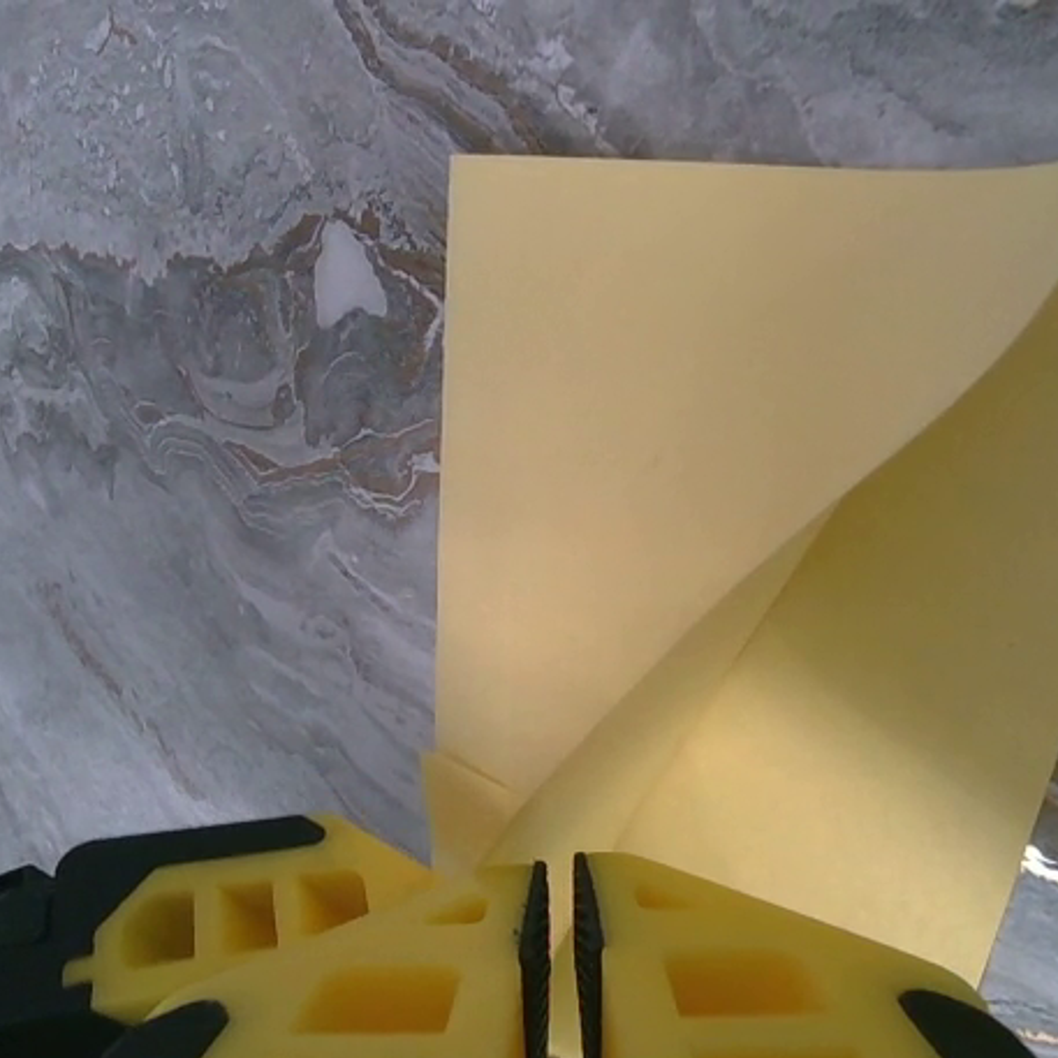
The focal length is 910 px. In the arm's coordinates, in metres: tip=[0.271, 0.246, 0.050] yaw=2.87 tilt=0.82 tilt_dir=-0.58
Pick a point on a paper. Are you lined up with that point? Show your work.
Paper: pixel (593, 441)
Going straight down, the gripper lands at: (758, 779)
Error right in the picture ≈ -0.027 m
Error up in the picture ≈ 0.043 m
Picture right, in the arm's axes = (cos(yaw), sin(yaw)) = (cos(2.87), sin(2.87)) = (-0.963, 0.268)
Picture up, in the arm's axes = (-sin(yaw), cos(yaw)) = (-0.268, -0.963)
Move = error right × picture right + error up × picture up = -0.027 × (-0.963, 0.268) + 0.043 × (-0.268, -0.963) = (0.014, -0.049) m
New position = tip + move = (0.271, 0.246) + (0.014, -0.049) = (0.285, 0.197) m
Distance to move = √(0.014² + (-0.049)²) = 0.051 m
Lined up (within 0.02 m)? 0.051 ≥ 0.02, so no
